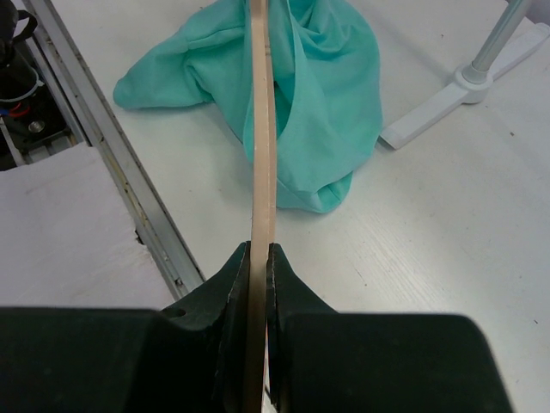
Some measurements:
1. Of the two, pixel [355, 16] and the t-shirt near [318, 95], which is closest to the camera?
t-shirt near [318, 95]
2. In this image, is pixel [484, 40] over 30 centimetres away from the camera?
yes
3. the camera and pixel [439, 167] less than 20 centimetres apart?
no
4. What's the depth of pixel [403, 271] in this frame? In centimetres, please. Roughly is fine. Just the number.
41
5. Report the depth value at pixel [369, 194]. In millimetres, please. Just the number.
443
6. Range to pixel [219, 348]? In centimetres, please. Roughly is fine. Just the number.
7
